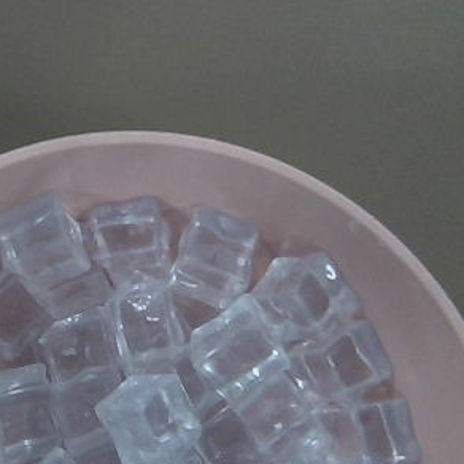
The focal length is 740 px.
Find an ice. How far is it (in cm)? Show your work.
Location: (151, 423)
Endpoints: (113, 443), (190, 404)
Size in pixels = √((190 − 113)² + (443 − 404)²) = 86 px
Real size ≈ 2.7 cm
Depth = focal length × real size / size in pixels = 740 × 2.7 / 86 = 23.2 cm
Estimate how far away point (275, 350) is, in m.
0.232
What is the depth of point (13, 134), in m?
0.302
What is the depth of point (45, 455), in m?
0.230
